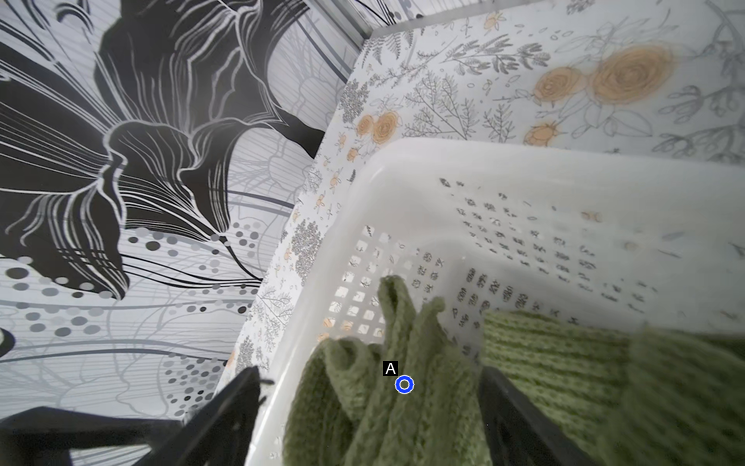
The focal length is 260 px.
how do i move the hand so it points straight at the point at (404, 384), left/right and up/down right: 0.6in and down: 1.2in
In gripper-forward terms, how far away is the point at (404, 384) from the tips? 0.8in
